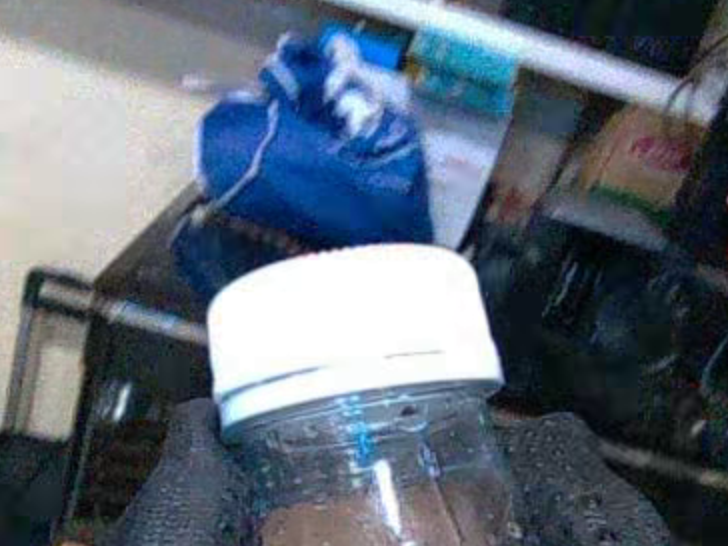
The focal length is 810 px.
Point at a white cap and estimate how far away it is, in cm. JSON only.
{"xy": [379, 317], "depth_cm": 7.9}
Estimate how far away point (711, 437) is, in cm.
73.1
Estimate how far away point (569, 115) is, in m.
1.153
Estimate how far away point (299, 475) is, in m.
0.083
